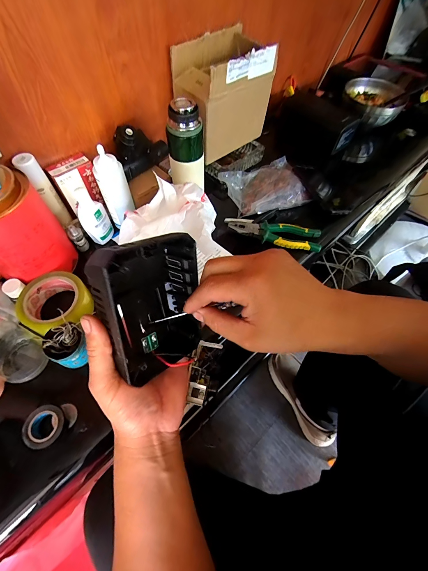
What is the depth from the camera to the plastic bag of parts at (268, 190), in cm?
58.4
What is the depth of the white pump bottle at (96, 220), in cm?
49.5
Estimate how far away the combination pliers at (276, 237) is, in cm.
54.7
